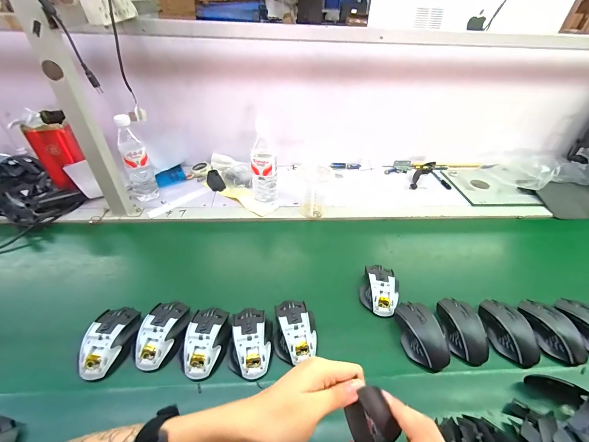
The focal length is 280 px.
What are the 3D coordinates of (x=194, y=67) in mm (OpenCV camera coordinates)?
(-266, -408, 748)

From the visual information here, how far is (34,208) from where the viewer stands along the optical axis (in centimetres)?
71.4

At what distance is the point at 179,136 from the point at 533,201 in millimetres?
1081

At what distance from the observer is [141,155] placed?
715 millimetres

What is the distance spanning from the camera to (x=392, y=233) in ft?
2.31

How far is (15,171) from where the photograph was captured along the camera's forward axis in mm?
845

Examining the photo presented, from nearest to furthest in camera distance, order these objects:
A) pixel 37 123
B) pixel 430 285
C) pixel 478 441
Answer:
pixel 478 441
pixel 430 285
pixel 37 123

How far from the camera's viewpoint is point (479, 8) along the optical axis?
0.85 metres

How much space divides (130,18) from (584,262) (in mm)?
1195

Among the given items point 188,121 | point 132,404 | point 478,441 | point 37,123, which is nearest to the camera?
point 478,441

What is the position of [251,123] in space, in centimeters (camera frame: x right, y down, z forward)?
(-13.6, -30.5, 88.4)

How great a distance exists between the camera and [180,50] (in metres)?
0.71

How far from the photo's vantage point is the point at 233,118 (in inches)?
34.26

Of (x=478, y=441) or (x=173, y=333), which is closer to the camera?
(x=478, y=441)

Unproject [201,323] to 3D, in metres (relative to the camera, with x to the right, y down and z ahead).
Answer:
(-0.156, 0.173, 0.475)

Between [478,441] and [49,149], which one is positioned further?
[49,149]

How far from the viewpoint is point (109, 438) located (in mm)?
255

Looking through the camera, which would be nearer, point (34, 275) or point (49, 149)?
point (34, 275)

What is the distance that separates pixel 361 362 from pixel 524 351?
0.27 metres

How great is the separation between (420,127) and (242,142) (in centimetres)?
58.7

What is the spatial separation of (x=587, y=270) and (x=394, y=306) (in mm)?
475

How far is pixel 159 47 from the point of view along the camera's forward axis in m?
0.70

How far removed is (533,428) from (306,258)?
54.1cm
